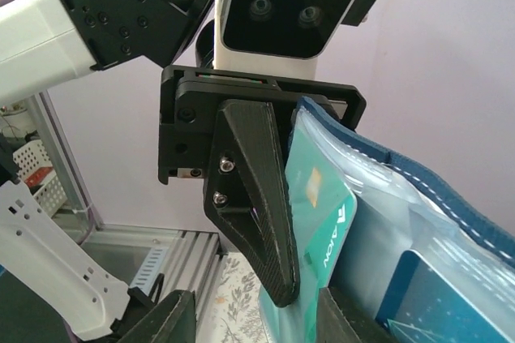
If the blue card at pixel <459, 319> were pushed toward the right edge of the photo, would it get horizontally farther from the teal-green card at pixel <321, 220>?
Answer:
yes
Sweeping your eyes left to right across the picture, which one do you see second, the blue card at pixel <459, 319> or the teal-green card at pixel <321, 220>?
Answer:
the blue card
Compared with the blue card at pixel <459, 319>, does the teal-green card at pixel <321, 220> have more room between it and the photo's bottom edge?
Answer:
yes
